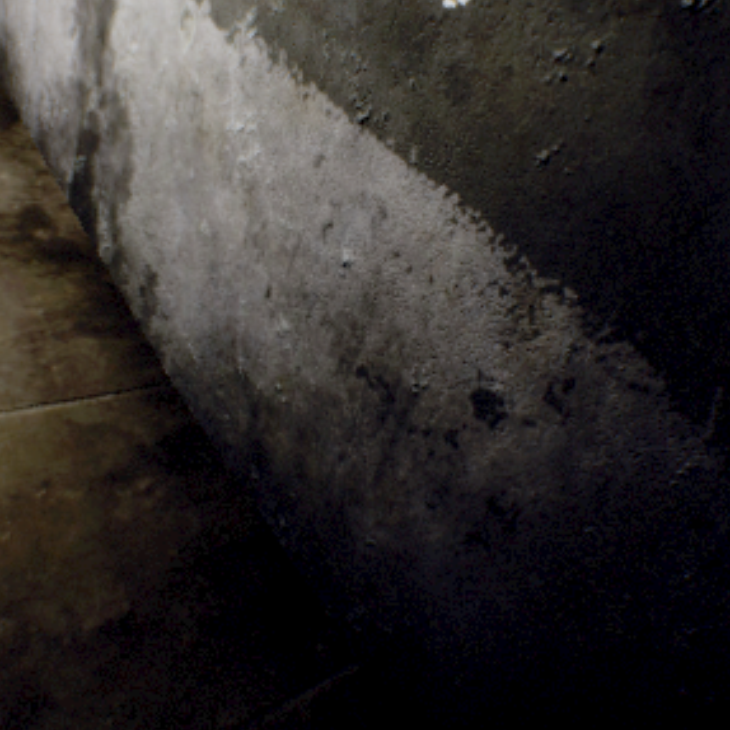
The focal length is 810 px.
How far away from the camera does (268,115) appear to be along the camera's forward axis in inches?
88.5

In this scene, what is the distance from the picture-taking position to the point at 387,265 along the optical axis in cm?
201

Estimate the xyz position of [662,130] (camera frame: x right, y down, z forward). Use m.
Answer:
(0.51, -0.41, 1.40)

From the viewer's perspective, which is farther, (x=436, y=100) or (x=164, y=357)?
(x=164, y=357)

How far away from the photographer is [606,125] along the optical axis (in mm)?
1472

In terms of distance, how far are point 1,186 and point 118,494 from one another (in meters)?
1.80

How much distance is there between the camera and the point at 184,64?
258 cm

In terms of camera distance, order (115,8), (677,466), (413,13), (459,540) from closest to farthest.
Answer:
(677,466)
(413,13)
(459,540)
(115,8)

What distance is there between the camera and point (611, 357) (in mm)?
1609

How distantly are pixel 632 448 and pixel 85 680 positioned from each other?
147 centimetres

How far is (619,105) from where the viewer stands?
1.44 meters

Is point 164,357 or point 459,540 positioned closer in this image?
point 459,540

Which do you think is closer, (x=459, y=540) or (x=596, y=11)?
(x=596, y=11)

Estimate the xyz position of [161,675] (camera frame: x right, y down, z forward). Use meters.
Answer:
(-0.54, 0.80, 2.20)

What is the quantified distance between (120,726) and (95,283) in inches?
70.7

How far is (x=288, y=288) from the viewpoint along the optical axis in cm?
235

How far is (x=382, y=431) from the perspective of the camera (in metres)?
2.16

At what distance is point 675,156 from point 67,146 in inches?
116

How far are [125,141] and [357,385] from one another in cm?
155

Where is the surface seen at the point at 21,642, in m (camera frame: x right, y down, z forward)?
(-0.89, 0.71, 2.13)

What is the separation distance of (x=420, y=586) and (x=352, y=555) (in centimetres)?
27

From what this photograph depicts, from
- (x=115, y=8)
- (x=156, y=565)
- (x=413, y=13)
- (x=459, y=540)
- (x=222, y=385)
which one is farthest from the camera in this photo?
(x=115, y=8)

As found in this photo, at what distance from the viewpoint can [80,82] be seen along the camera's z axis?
3.35 meters
